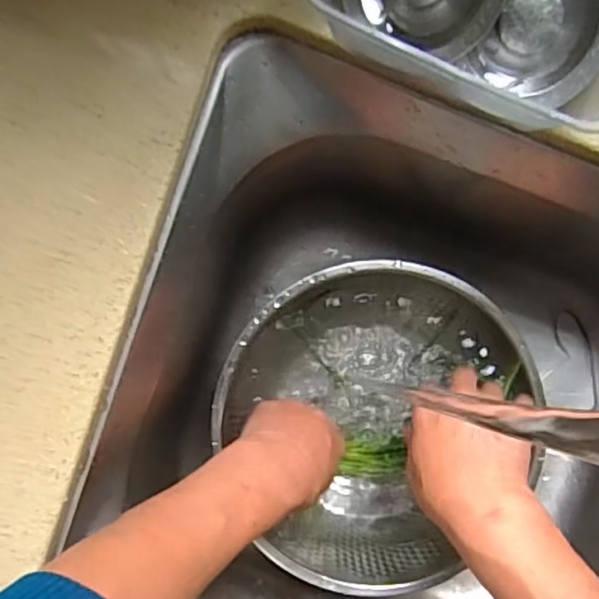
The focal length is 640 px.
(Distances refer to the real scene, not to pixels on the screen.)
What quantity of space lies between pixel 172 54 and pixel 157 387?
0.19 metres

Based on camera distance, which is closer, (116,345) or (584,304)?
(116,345)

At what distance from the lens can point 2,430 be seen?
354mm

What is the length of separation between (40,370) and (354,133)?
231mm

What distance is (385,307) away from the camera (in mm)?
532

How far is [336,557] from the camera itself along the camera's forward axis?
49.7 centimetres

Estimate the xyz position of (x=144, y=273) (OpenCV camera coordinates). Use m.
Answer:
(-0.087, -0.012, 0.372)

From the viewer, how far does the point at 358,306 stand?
0.53 meters

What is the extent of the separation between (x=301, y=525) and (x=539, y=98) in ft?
1.16

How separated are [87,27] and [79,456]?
229mm

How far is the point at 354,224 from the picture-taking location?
56.0 cm

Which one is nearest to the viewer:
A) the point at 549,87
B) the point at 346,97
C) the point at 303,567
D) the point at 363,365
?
the point at 549,87

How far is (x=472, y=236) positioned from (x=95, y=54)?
1.046ft

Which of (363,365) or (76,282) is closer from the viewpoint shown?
(76,282)

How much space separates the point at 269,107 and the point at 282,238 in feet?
0.51

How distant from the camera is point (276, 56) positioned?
39.1 cm

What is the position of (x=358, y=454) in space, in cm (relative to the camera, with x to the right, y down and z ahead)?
(4.9, 12.8, 51.4)

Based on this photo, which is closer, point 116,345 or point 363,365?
point 116,345

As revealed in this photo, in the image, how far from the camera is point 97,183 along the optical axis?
0.37 m

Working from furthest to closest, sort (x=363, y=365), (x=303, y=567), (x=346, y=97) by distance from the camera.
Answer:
(x=363, y=365) → (x=303, y=567) → (x=346, y=97)

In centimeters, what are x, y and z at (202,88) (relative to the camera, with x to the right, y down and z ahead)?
(-5.2, -11.0, 37.5)

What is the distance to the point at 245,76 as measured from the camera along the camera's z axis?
0.39m

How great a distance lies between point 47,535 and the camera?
1.156 feet
